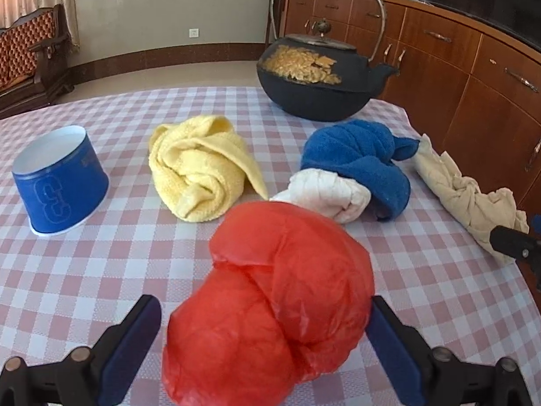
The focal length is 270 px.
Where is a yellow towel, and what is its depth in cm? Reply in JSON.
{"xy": [201, 161], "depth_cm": 16.3}
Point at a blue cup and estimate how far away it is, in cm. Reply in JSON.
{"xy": [60, 179], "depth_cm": 14.4}
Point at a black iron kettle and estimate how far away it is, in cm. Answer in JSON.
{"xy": [316, 78], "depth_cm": 24.0}
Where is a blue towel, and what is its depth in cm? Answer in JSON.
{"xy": [355, 149], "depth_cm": 19.5}
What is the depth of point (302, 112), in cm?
28.7
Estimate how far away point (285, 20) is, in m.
1.59
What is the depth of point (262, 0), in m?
1.80
